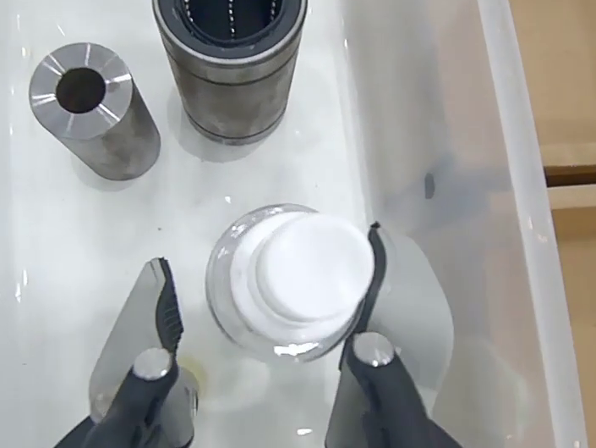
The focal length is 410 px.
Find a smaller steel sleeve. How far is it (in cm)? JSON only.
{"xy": [95, 115], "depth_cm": 14.5}
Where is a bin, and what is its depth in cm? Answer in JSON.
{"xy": [512, 107], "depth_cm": 10.6}
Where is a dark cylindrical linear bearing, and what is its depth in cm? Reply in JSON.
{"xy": [229, 58], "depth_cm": 13.1}
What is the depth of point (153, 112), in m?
0.200
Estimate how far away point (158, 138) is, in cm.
19.2
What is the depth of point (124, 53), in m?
0.202
